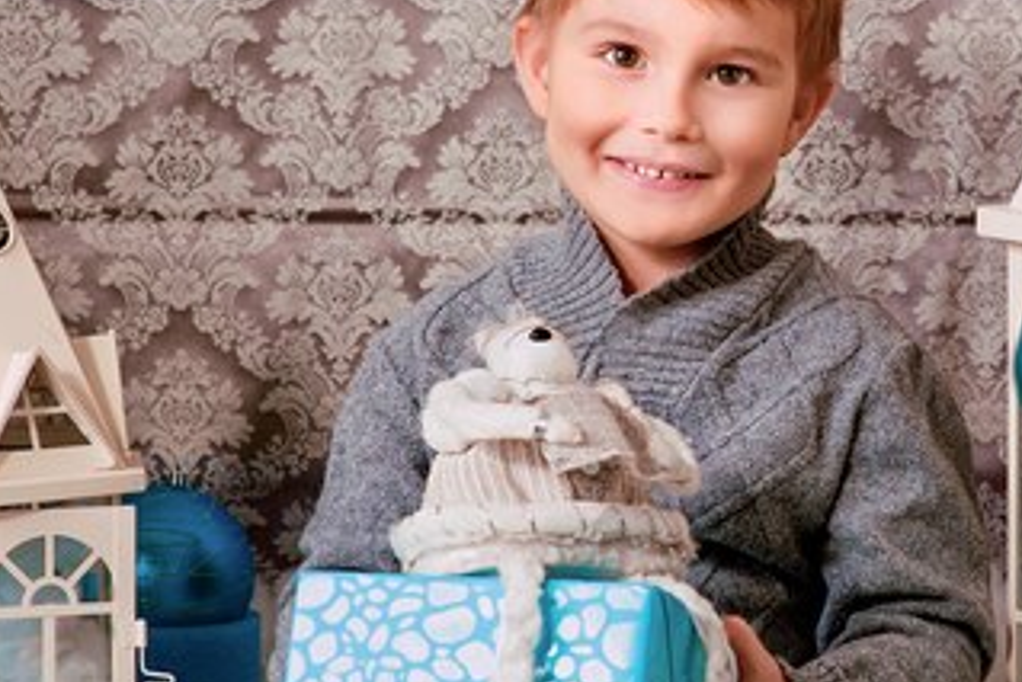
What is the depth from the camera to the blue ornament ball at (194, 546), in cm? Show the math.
Edge pixels: (186, 484), (186, 627)
Physical size across the line of sight ≈ 11.5 cm
Apparent size = 627 - 484 = 143 px
Focal length ≈ 2700 px
Distance = focal length * physical size / apparent size = 2700 * 11.5 / 143 = 217.1 cm
